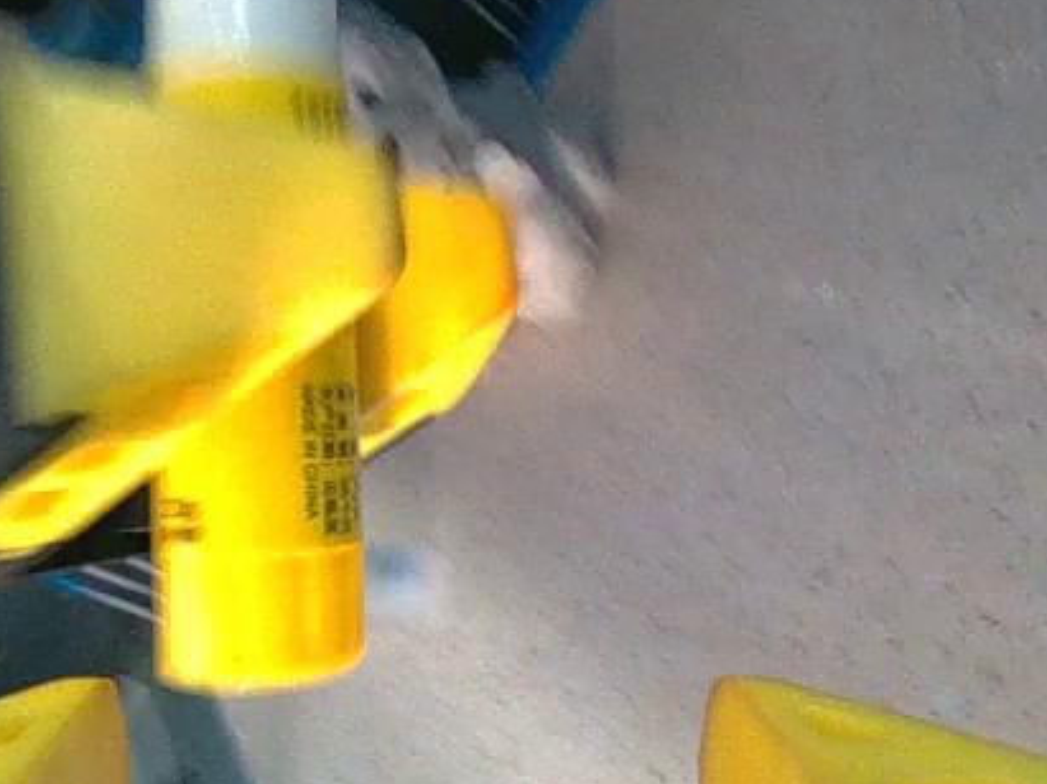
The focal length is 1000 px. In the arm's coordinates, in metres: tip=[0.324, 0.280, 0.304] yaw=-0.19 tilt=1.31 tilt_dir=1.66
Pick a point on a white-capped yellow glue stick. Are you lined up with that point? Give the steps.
White-capped yellow glue stick: at (256, 525)
Spot straight below the gripper: below the image
Offset right in the image ≈ -0.013 m
Offset up in the image ≈ 0.024 m
Image right, in the arm's axes = (cos(yaw), sin(yaw)) = (cos(-0.19), sin(-0.19)) = (0.982, -0.189)
Image up, in the arm's axes = (-sin(yaw), cos(yaw)) = (0.189, 0.982)
Move = offset right · image right + offset up · image up = -0.013 · (0.982, -0.189) + 0.024 · (0.189, 0.982) = (-0.008, 0.026) m
Target = tip + move = (0.324, 0.280) + (-0.008, 0.026) = (0.316, 0.306) m
Length of the move = √((-0.008)² + 0.026²) = 0.027 m
Lined up (within 0.02 m)? 0.027 ≥ 0.02, so no
